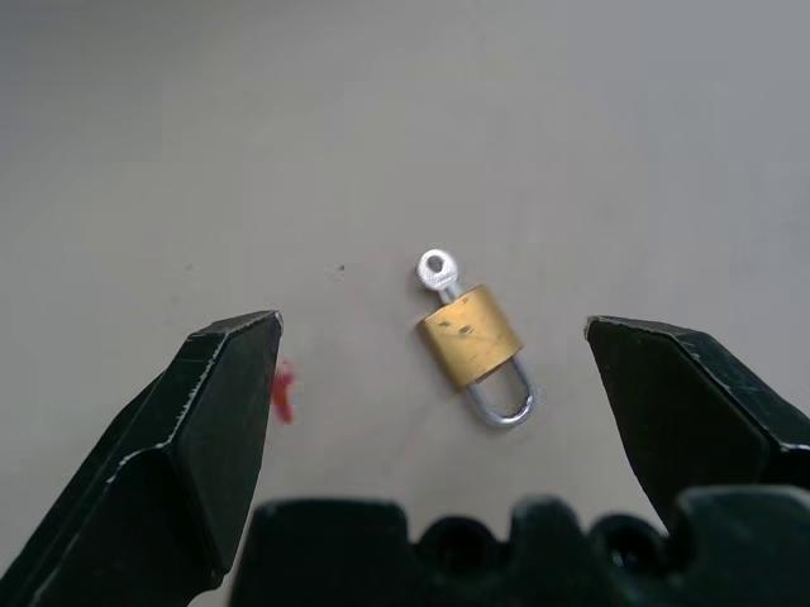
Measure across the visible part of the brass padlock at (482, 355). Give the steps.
True size ~ 5.7 cm
Edge pixels: (421, 257), (523, 421)
Size in pixels = sqrt((523 - 421)**2 + (421 - 257)**2) = 193 px
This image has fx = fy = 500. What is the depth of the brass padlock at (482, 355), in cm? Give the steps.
Depth = focal length * true size / size in pixels = 500 * 5.7 / 193 = 14.8 cm
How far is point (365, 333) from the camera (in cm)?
14.3
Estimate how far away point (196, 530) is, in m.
0.064
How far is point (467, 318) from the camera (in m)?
0.144
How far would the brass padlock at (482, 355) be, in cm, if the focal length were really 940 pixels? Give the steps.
Depth = focal length * true size / size in pixels = 940 * 5.7 / 193 = 27.8 cm
